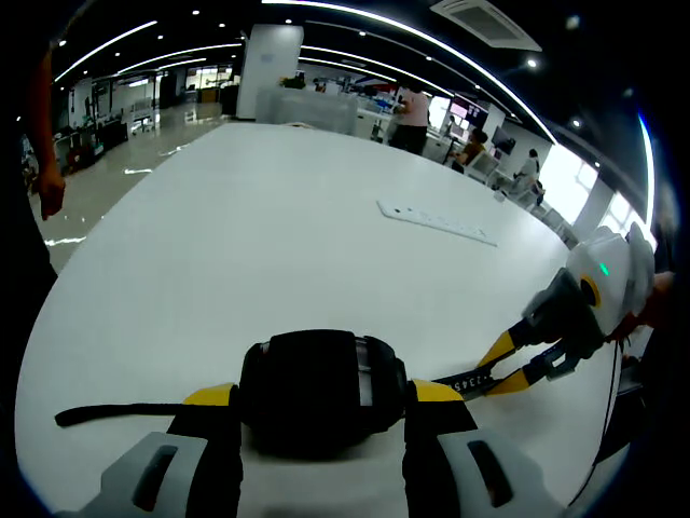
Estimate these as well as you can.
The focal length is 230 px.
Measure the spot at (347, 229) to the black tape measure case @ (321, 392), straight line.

247 millimeters

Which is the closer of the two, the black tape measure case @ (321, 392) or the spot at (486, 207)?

the black tape measure case @ (321, 392)

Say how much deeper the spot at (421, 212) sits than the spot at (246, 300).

210 millimeters

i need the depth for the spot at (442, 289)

257 millimeters

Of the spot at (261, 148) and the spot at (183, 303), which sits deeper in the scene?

the spot at (261, 148)

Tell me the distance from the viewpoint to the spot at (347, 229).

295 millimeters

